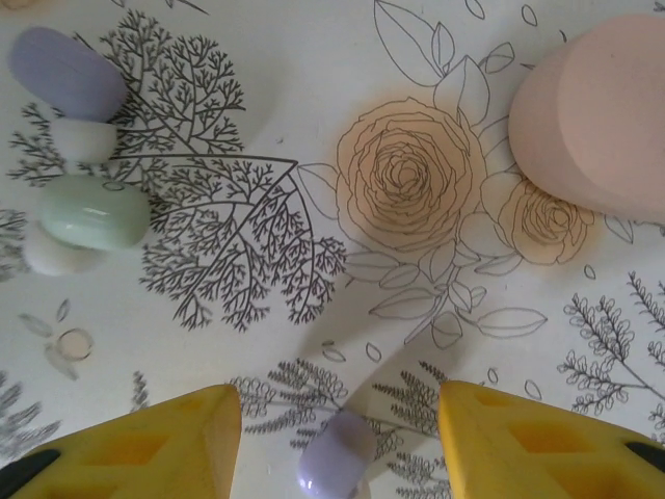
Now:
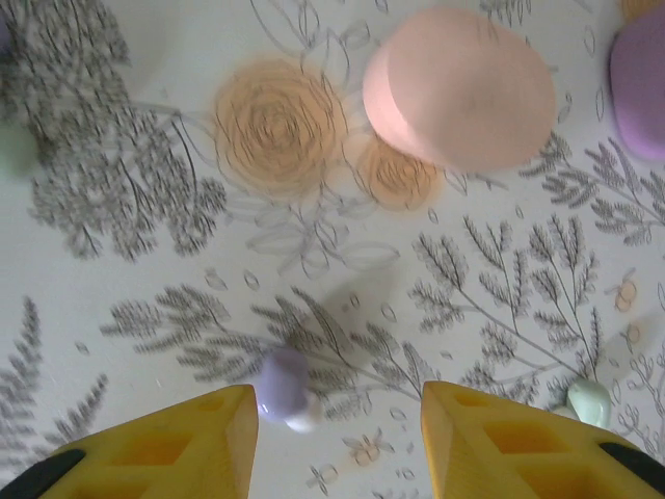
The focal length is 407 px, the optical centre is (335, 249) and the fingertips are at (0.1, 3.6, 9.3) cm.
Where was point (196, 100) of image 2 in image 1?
[315, 146]
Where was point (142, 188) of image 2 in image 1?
[255, 250]
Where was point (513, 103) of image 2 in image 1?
out of view
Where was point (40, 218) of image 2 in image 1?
[150, 287]
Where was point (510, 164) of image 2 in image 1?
out of view
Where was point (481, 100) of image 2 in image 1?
out of view
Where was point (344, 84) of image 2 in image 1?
[483, 118]
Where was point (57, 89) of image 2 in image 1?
[171, 146]
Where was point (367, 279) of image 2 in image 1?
[508, 349]
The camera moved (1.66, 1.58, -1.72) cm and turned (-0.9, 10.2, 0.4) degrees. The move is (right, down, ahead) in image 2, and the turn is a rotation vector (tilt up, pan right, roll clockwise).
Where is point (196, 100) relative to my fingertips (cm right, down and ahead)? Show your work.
Same point in image 1: (315, 146)
Lens distortion: small
Corrected for the turn = (315, 146) rotated by (0.9, -10.2, -0.4) degrees = (240, 137)
Shift in x = 240 − 196 = 44 px
Pixels from centre = 240 − 335 = -95 px
Depth = (focal length × move right − pixels from centre × move ahead) / shift = (407 × 1.66 − (-95) × (-1.72)) / 44 = (675.62 − 163.4) / 44 = 512.22 / 44 = 11.6 cm
Right of the camera = (x − centre x) × depth / focal length = (196 − 335) × 11.6 / 407 = -4.0 cm
Down from the camera = (y − centre y) × depth / focal length = (100 − 249) × 11.6 / 407 = -4.2 cm
From the fingertips = (right, down, depth) − fingertips = (-4.0, -4.2, 11.6) − (0.1, 3.6, 9.3) = (-4.1, -7.8, 2.3) cm
If I closed now, would that point be between the fingertips? no
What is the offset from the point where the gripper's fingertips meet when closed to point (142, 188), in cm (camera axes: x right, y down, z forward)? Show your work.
Same point in image 1: (255, 250)
Lens distortion: small
Corrected for the turn = (255, 250) rotated by (0.9, -10.2, -0.4) degrees = (176, 244)
Shift in y = 244 − 188 = 56 px
Pixels from centre = 244 − 249 = -5 px
Depth = (focal length × move down − pixels from centre × move ahead) / shift = (407 × 1.58 − (-5) × (-1.72)) / 56 = (643.06 − 8.6) / 56 = 634.46 / 56 = 11.3 cm
Right of the camera = (x − centre x) × depth / focal length = (142 − 335) × 11.3 / 407 = -5.4 cm
Down from the camera = (y − centre y) × depth / focal length = (188 − 249) × 11.3 / 407 = -1.7 cm
From the fingertips = (right, down, depth) − fingertips = (-5.4, -1.7, 11.3) − (0.1, 3.6, 9.3) = (-5.5, -5.3, 2.0) cm
If I closed now, would that point be between the fingertips? no
